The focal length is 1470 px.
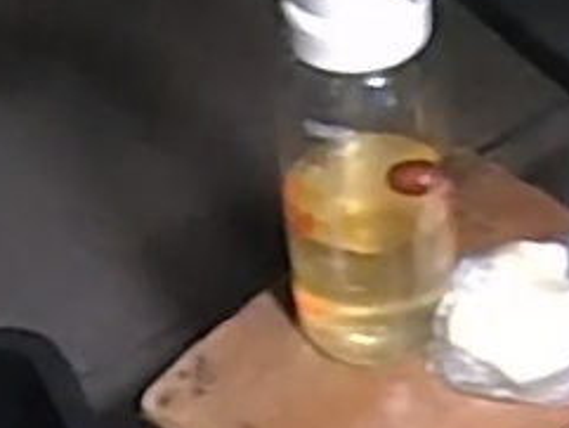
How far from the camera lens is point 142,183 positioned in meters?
1.214

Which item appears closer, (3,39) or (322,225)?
(322,225)

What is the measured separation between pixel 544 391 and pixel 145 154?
1.797ft

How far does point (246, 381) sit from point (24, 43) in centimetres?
62.1

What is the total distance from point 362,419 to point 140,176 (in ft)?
1.586

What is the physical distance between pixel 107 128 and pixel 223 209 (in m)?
0.149

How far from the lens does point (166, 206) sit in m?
1.191

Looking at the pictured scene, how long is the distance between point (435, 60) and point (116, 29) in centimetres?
28.7

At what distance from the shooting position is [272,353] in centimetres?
81.7

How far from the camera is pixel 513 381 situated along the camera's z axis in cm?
77.0

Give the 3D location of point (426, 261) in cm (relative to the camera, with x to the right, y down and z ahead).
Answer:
(7.5, 2.5, 77.4)

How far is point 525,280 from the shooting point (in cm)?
79.0

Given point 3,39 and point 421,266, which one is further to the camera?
point 3,39

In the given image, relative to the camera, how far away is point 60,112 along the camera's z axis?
4.201ft

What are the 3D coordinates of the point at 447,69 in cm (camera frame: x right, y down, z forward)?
(14.2, -12.6, 128.1)

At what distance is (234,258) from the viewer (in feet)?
3.743

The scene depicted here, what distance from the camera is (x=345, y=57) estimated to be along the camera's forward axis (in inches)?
26.82

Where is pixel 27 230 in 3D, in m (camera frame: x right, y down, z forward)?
(-0.203, 0.013, 1.198)

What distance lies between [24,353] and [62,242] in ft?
1.469

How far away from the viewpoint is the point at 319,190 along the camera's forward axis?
75.4 centimetres
